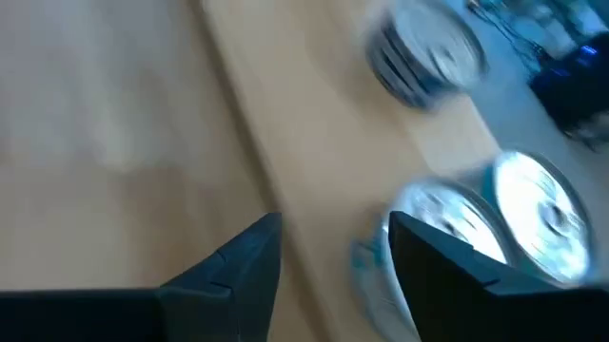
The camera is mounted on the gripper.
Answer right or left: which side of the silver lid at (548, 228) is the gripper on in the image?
left
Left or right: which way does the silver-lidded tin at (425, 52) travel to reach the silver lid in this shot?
right
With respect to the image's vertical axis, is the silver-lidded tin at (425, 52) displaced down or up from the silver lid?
up
